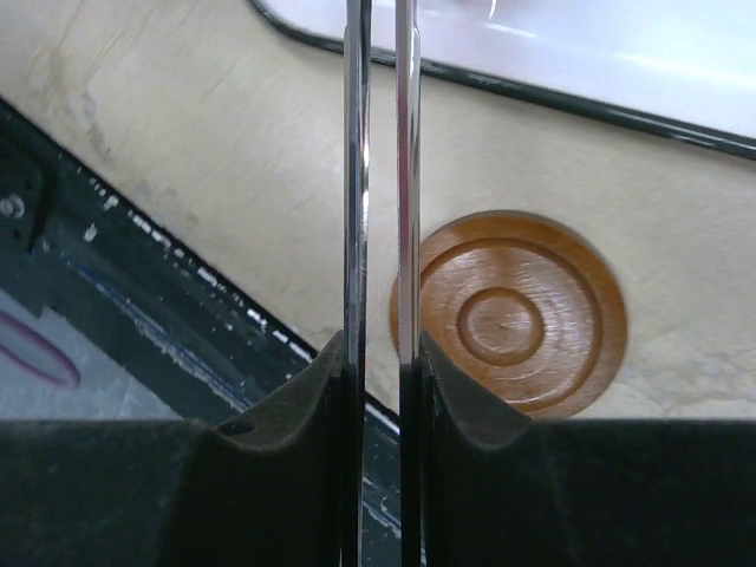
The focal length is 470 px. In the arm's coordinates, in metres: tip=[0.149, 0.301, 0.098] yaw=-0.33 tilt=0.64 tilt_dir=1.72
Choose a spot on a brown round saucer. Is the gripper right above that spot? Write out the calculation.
Brown round saucer: pixel (523, 306)
Where the gripper would land: (437, 271)
Gap right in the picture ≈ 0.041 m
Gap up in the picture ≈ -0.015 m
Picture right, in the arm's axes = (cos(yaw), sin(yaw)) = (cos(-0.33), sin(-0.33)) = (0.946, -0.324)
Picture up, in the arm's axes = (-sin(yaw), cos(yaw)) = (0.324, 0.946)
Move = gap right * picture right + gap up * picture up = 0.041 * (0.946, -0.324) + (-0.015) * (0.324, 0.946) = (0.034, -0.027) m
Target = tip + move = (0.149, 0.301) + (0.034, -0.027) = (0.183, 0.274) m
Length of the move = sqrt(0.034^2 + (-0.027)^2) = 0.043 m
Lined up (within 0.02 m)? 0.043 >= 0.02, so no
